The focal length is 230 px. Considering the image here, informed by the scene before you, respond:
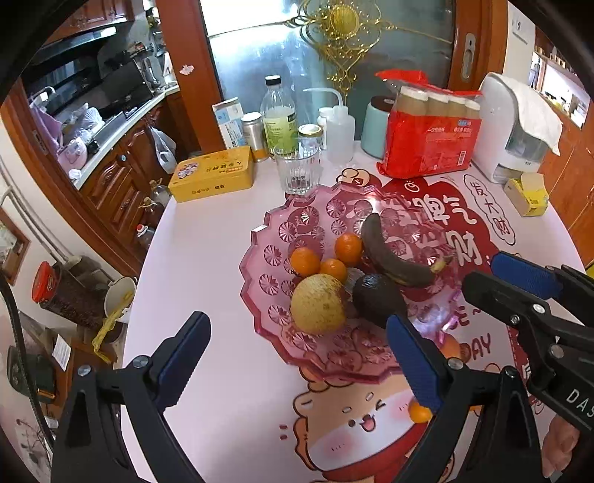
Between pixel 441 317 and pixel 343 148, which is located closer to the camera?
pixel 441 317

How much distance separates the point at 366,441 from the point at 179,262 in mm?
402

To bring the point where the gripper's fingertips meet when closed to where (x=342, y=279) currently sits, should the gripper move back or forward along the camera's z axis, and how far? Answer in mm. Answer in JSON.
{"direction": "forward", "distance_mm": 162}

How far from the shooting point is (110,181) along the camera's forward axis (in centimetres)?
92.7

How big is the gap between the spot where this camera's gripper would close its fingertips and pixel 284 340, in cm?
11.1

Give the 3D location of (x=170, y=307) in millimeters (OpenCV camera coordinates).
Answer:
(-202, 90, 322)

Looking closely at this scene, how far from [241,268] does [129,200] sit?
4.306 ft

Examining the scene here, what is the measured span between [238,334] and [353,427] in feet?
0.647

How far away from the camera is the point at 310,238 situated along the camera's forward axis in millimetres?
344

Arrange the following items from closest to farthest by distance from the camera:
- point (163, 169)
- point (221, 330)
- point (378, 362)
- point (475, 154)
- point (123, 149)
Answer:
1. point (378, 362)
2. point (221, 330)
3. point (475, 154)
4. point (123, 149)
5. point (163, 169)

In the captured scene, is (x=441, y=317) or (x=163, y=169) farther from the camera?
(x=163, y=169)

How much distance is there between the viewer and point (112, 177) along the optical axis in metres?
0.940

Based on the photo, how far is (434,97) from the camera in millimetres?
303

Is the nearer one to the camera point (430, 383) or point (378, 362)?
point (430, 383)

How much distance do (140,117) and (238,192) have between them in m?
1.433

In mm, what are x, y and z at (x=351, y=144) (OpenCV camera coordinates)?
(124, -238, 455)

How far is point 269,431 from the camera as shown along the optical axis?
8.50 inches

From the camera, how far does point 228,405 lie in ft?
0.778

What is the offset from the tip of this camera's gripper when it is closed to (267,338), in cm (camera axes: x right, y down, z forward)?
(-2.9, 5.4, 9.1)

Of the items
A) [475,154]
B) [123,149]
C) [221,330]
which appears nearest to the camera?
[221,330]

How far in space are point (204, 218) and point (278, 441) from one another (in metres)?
0.401

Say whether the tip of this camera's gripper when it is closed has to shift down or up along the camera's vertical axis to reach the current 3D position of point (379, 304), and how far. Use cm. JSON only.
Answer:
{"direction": "down", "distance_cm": 2.5}

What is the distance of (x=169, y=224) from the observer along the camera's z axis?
42.7 centimetres

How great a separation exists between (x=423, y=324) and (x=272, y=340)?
17.4 cm

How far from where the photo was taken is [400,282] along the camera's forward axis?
10.40 inches

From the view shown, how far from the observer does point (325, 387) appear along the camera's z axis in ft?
0.803

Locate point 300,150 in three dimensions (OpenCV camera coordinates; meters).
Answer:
(0.012, -0.226, 0.475)
